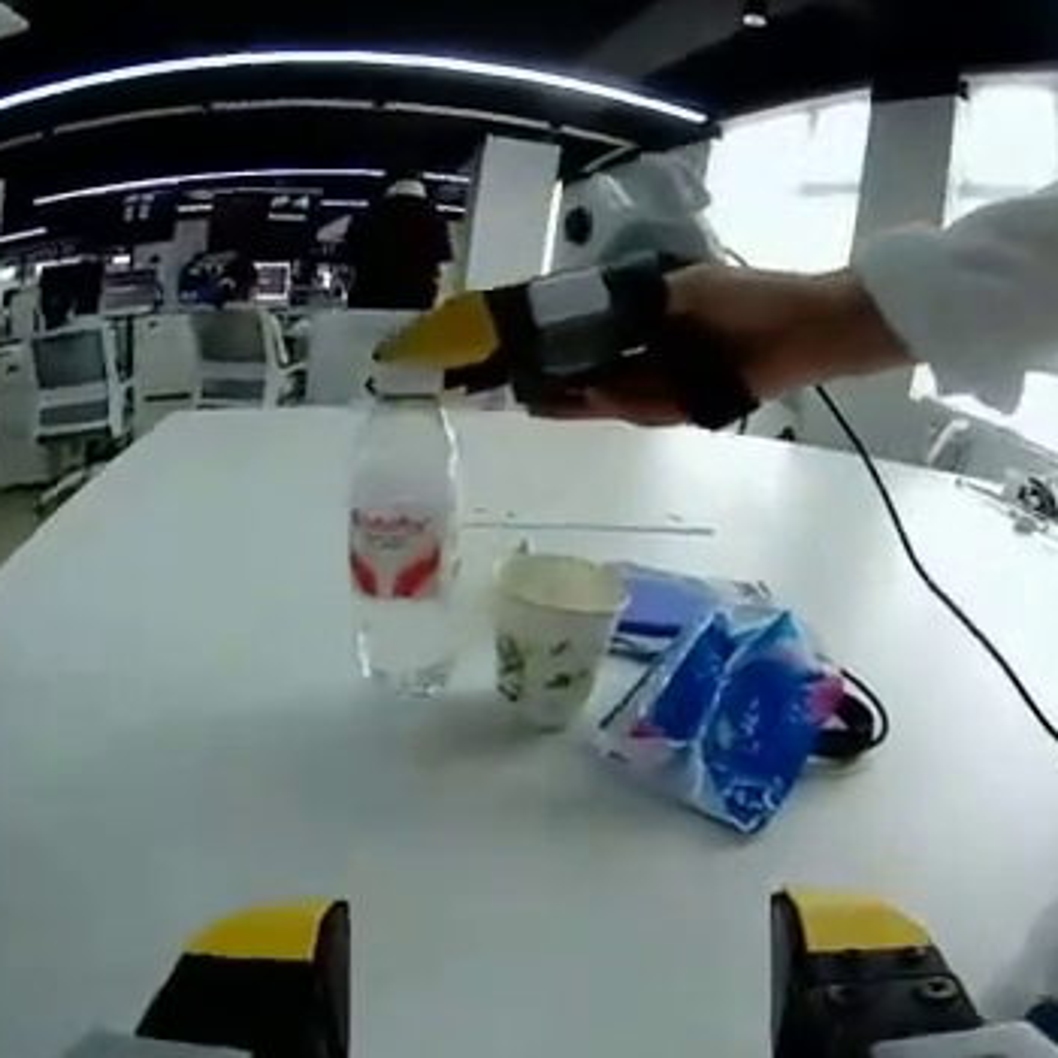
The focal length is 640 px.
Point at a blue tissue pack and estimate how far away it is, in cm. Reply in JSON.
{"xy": [717, 726], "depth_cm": 33.2}
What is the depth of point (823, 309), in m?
0.270
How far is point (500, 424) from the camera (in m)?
1.049
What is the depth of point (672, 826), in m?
0.301
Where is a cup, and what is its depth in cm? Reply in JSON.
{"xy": [551, 642], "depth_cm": 32.5}
